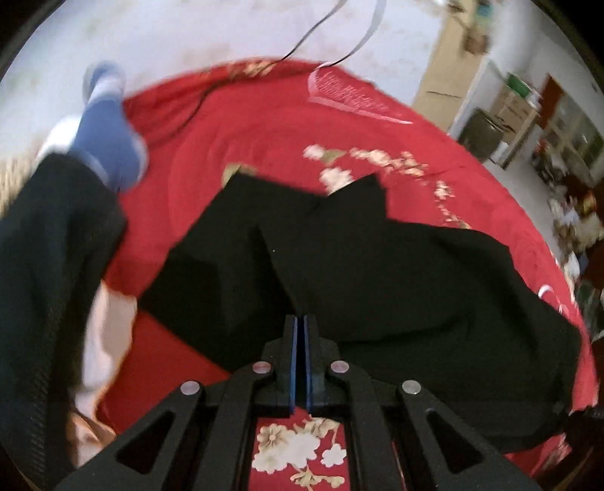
is the point at column 105, row 292 closer than 0.08 m to the camera
A. Yes
B. No
B. No
I want the one farther from the camera, the point at column 181, row 105 or the point at column 119, row 156.
A. the point at column 119, row 156
B. the point at column 181, row 105
B. the point at column 181, row 105
Please give distance of the point at column 348, row 214 from the point at column 181, row 105.
A. 0.186 m
B. 0.465 m
C. 0.294 m
C. 0.294 m
Camera-to-point at column 358, row 244 range?
A. 0.186 m
B. 0.286 m
A. 0.186 m
